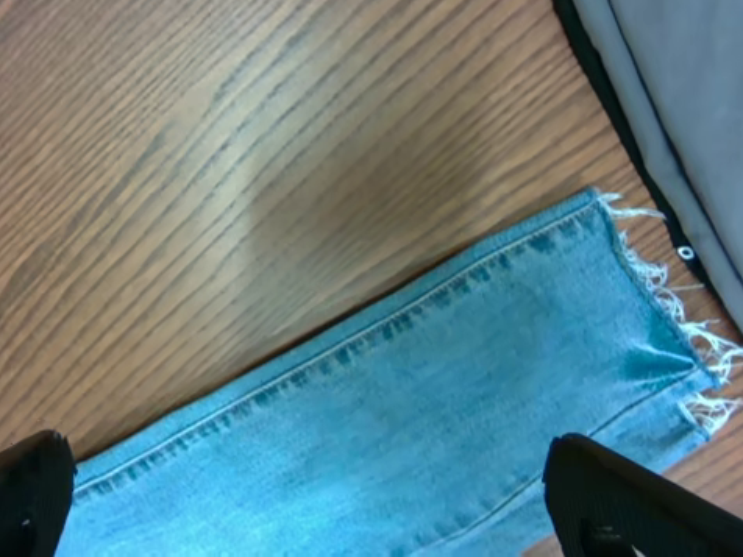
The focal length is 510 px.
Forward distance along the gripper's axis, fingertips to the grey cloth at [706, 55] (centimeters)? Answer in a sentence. To be level with the grey cloth at [706, 55], the gripper must still advance 18.0 centimeters.
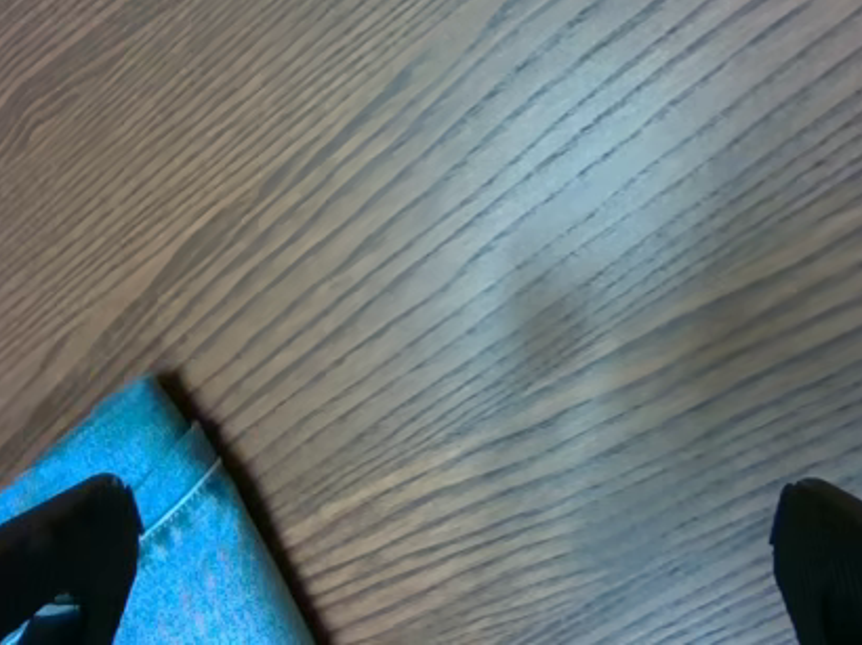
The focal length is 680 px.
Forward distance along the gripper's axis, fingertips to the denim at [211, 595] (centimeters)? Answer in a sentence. To be level with the denim at [211, 595], the gripper must still advance 12.2 centimeters.
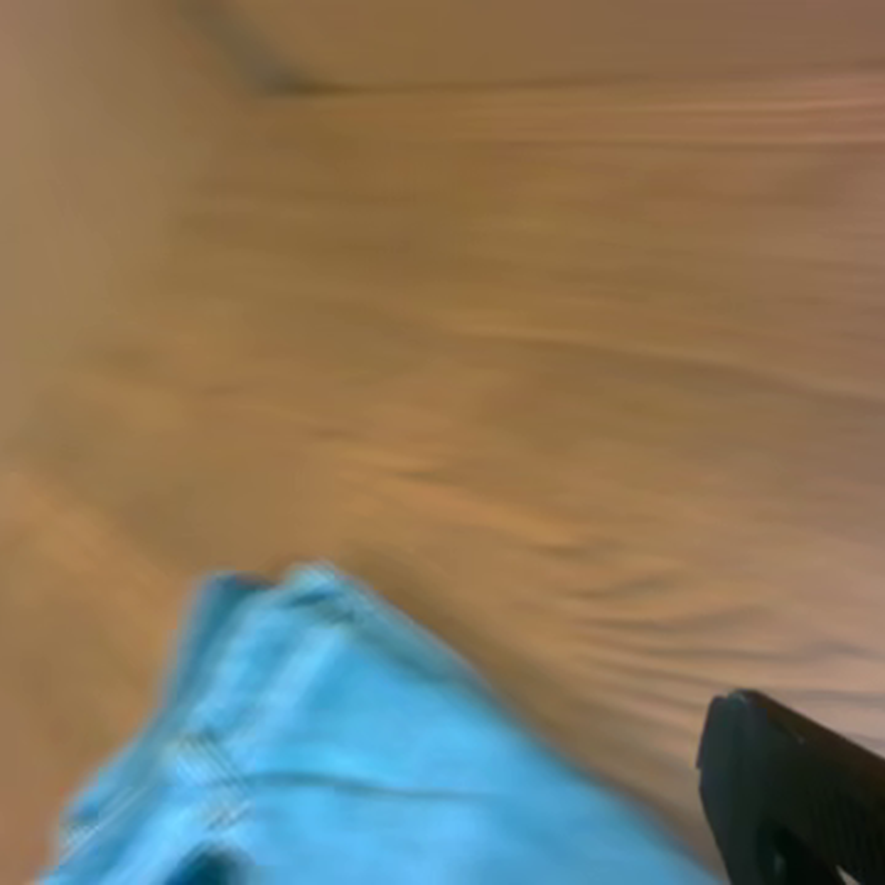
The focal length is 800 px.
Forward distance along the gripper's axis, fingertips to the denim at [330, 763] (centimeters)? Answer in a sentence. To be level with the denim at [330, 763], the gripper must still advance 14.9 centimeters.
